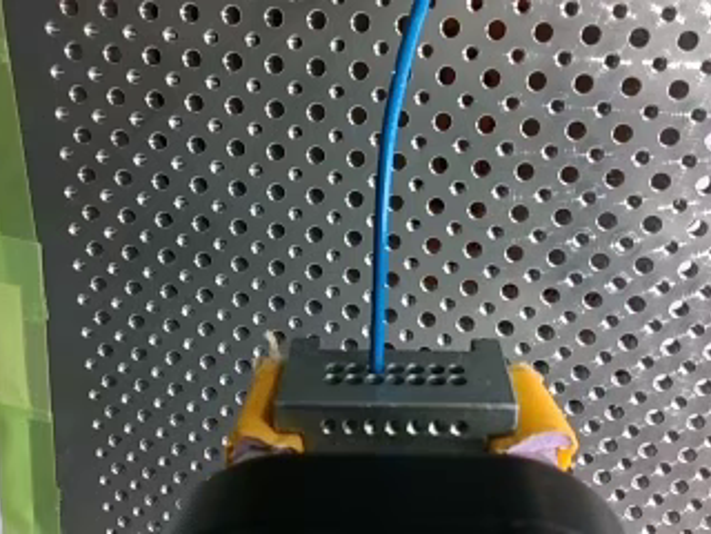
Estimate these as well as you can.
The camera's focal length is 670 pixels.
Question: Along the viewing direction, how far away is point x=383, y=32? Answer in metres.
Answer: Maybe 0.302 m.

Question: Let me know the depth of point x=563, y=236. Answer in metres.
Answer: 0.316 m or so.

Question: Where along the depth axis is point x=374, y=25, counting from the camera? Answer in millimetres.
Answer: Around 302 mm.

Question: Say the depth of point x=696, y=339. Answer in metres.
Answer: The depth is 0.319 m.

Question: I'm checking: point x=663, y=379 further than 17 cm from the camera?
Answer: yes

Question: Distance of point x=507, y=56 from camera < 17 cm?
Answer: no

